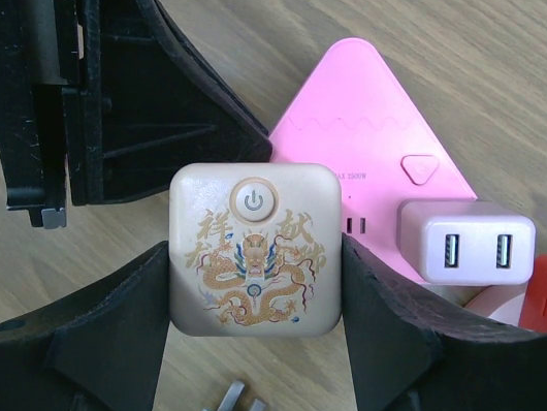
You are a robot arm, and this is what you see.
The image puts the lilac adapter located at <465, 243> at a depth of 154 millimetres.
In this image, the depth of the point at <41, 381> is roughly 63 millimetres.
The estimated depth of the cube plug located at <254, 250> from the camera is 131 millimetres.
